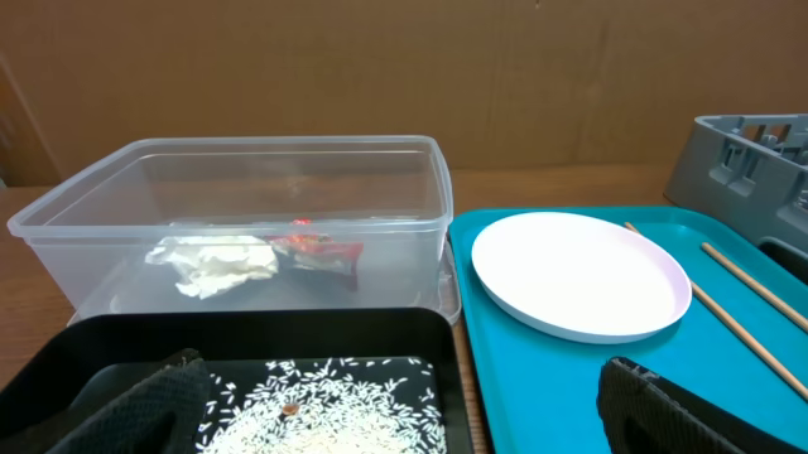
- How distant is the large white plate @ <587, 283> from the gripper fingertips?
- Approximately 32.6 cm
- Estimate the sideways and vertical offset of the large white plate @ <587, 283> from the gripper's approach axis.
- Right 16.8 cm, down 13.8 cm
